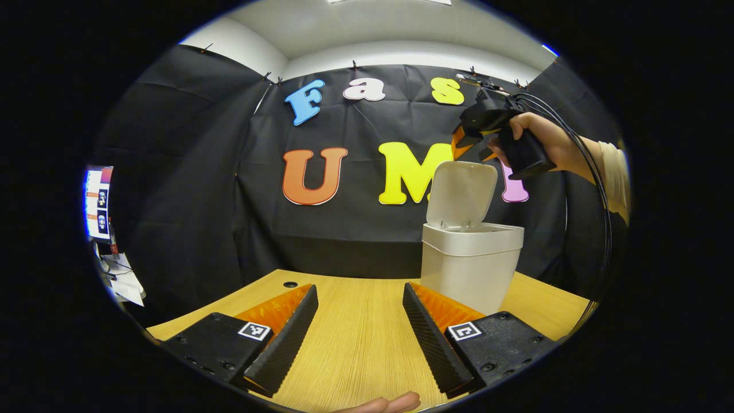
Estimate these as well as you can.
depth from camera for the desk seen at (x=355, y=344)
[centimeters] No need to be exact. Reply in plain English.
Answer:
That's 29 cm.
Give the depth of the spot at pixel (x=399, y=309) relative to the camera. [centimeters] No need to be exact. Reply in plain English.
Answer:
Looks like 44 cm.
So how far away from us is the spot at pixel (x=403, y=157) in this picture, in centimeters? No need to be exact. Reply in plain English.
Answer:
The camera is 78 cm from the spot at pixel (x=403, y=157).
What's the straight distance from the desk seen at (x=355, y=344) over to the spot at pixel (x=403, y=157), in centimeters? No need to be exact. Reply in plain English.
Answer:
I get 79 cm.
What depth does the camera see the spot at pixel (x=308, y=84) at, in centimeters? No need to be exact. Reply in plain English.
Answer:
It's about 91 cm away.
